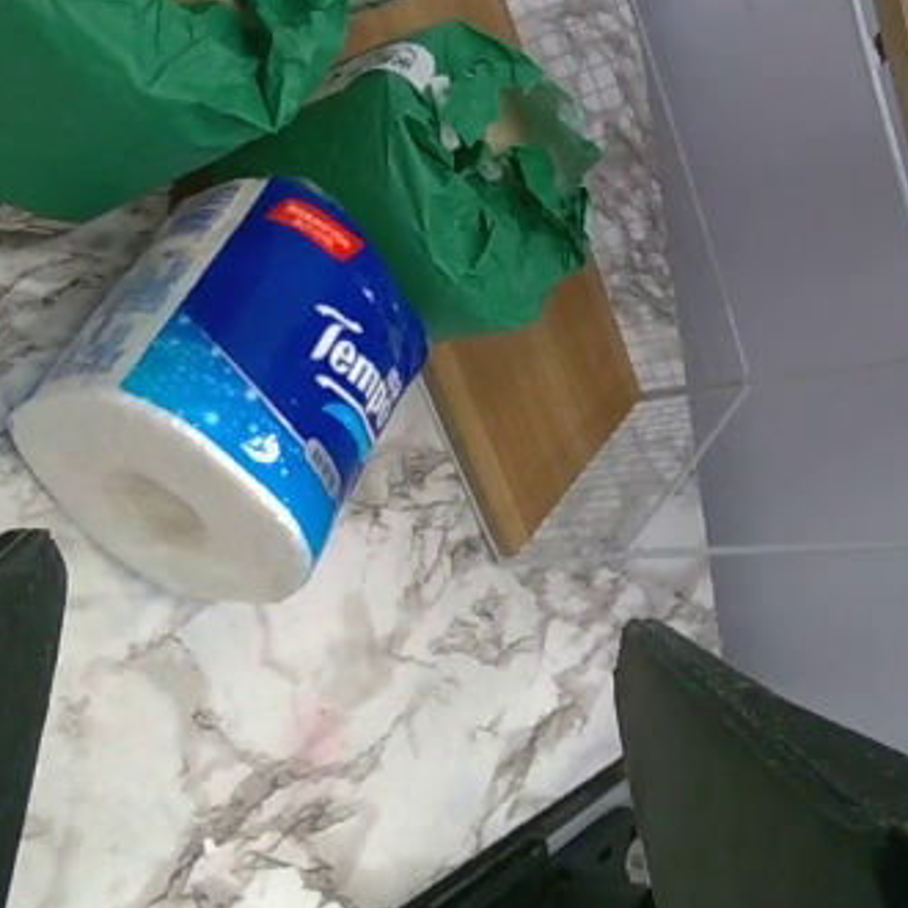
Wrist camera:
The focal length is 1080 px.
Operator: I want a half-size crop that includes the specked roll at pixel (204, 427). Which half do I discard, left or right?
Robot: Right.
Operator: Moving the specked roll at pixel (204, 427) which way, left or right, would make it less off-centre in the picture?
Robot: Right.
